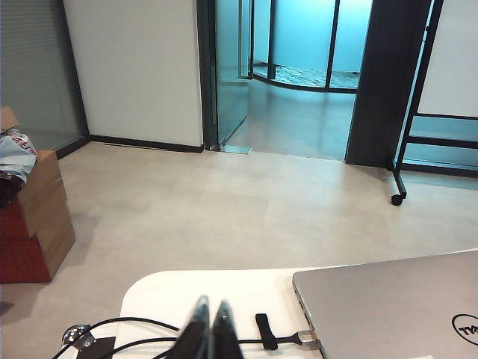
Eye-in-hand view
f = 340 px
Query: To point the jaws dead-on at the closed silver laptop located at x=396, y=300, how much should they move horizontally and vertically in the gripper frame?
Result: Right: 17.9 centimeters, down: 22.8 centimeters.
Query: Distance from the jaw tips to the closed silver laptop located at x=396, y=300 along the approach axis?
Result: 21.1 centimeters.
